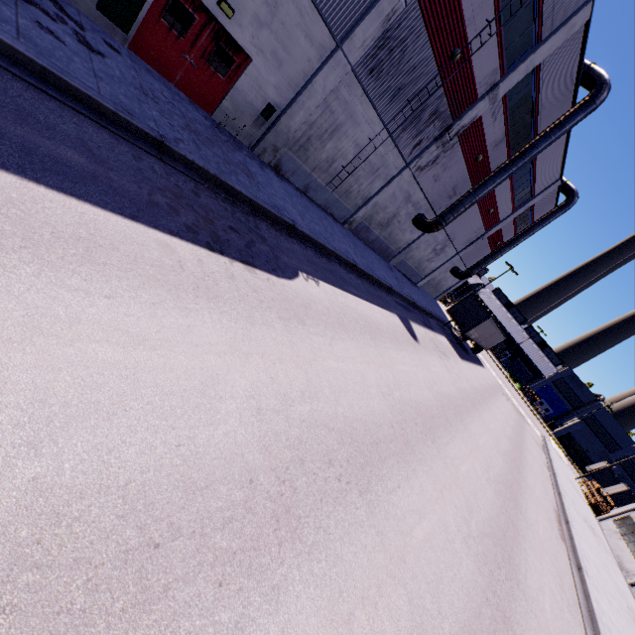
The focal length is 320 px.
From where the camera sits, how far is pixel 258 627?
3.04m

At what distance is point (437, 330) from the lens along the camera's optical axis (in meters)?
25.6

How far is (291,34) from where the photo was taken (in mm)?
10680

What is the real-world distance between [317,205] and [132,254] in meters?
13.9

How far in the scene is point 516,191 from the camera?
87.6 feet

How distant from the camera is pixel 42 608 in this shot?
2127 mm

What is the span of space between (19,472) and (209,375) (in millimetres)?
2218

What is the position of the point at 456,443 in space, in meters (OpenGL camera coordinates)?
(5.02, -4.52, -11.43)

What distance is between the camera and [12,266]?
3.33m

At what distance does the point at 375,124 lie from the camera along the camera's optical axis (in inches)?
593

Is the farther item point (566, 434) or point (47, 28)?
point (566, 434)

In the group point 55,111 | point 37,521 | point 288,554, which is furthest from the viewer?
point 55,111

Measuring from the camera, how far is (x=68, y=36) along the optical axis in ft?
22.7

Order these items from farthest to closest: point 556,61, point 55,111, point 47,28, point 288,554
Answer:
1. point 556,61
2. point 47,28
3. point 55,111
4. point 288,554

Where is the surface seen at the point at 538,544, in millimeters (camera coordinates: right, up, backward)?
(8007, -8223, -11516)

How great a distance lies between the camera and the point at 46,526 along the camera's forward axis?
2373 millimetres

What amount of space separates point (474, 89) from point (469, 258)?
67.8 ft

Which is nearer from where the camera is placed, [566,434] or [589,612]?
[589,612]

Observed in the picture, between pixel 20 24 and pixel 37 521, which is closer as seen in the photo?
pixel 37 521

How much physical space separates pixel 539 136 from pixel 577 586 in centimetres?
2266

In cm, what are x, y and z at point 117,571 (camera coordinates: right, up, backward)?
(-159, -202, -252)

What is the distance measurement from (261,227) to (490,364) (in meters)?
49.9

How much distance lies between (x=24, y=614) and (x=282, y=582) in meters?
2.30
